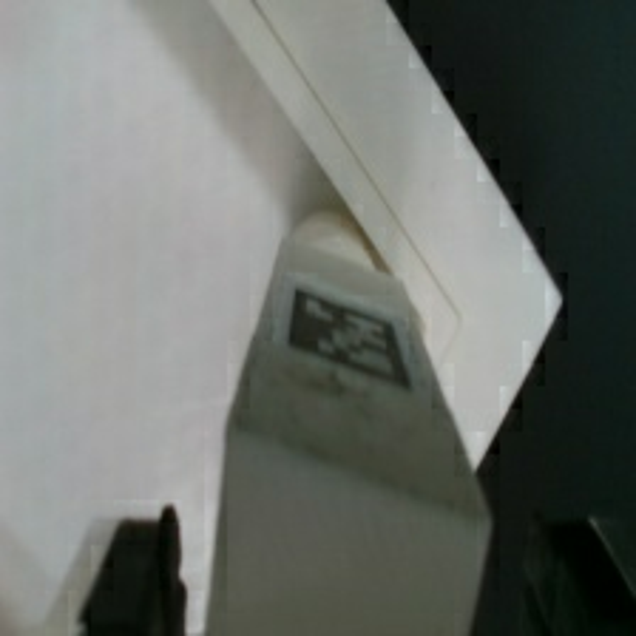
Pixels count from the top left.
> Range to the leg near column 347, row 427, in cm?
5.8
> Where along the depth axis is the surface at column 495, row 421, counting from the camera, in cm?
12.9
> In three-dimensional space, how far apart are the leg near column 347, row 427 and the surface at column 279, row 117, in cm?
9.4
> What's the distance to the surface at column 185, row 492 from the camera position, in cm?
15.7
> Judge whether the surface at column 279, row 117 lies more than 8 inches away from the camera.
no
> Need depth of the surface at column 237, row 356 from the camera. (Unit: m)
0.151
